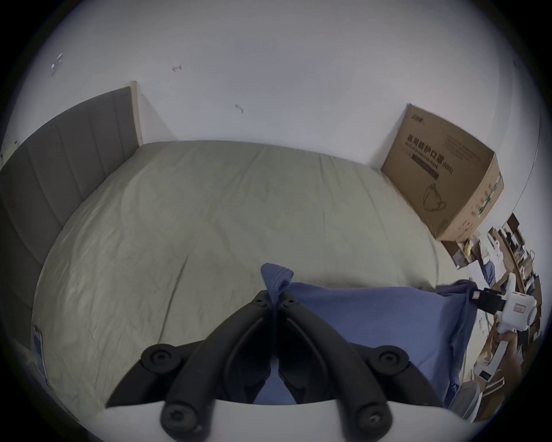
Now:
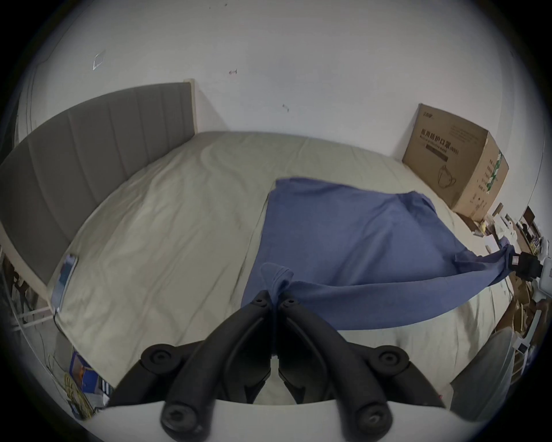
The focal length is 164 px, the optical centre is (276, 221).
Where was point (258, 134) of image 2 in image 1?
[205, 145]
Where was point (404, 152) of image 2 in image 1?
[385, 160]
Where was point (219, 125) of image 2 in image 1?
[165, 133]
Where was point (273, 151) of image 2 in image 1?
[210, 179]
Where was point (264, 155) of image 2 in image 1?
[195, 188]
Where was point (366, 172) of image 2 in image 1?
[333, 202]
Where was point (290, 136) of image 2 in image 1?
[243, 145]
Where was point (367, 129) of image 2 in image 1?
[342, 133]
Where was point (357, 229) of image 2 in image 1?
hidden
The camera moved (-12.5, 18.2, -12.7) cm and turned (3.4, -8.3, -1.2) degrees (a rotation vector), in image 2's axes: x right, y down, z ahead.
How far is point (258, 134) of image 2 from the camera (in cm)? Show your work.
Match in image 1: (205, 145)
Lens distortion: too large to triangulate
Depth ≈ 86.7 cm
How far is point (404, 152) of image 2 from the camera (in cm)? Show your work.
Match in image 1: (385, 160)
Lens distortion: too large to triangulate
Depth ≈ 92.1 cm
